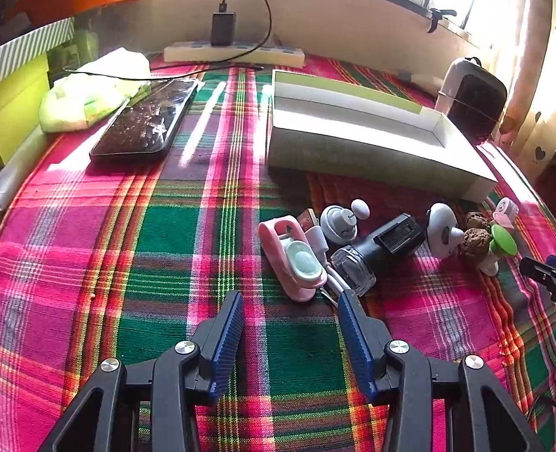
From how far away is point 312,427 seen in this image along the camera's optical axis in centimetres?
9.2

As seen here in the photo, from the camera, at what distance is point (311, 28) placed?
45.8 cm

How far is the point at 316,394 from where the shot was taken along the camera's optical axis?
0.340ft

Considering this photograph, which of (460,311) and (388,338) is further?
(460,311)

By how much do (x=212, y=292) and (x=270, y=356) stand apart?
4.5 centimetres

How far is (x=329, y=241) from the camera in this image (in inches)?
6.09

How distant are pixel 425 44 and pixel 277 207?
65.0 centimetres

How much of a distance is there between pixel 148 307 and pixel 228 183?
0.334ft

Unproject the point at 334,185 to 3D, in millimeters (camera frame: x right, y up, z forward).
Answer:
(44, 31, 197)

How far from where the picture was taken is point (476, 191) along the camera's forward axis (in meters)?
0.213

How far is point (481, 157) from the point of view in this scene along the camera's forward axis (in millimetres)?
325

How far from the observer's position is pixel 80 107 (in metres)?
0.187

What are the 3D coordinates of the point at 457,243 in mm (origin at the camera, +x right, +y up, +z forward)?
(128, -12, 155)

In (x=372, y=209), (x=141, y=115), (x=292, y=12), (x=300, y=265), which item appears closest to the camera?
(x=300, y=265)

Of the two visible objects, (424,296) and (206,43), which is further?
(206,43)

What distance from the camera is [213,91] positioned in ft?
0.939

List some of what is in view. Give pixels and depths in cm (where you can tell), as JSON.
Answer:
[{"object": "plaid-covered bench", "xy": [79, 260], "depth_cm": 12.6}, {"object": "white cable", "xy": [333, 280]}, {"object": "empty white box", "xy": [358, 133]}]

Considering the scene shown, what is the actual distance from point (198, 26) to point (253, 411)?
633 millimetres
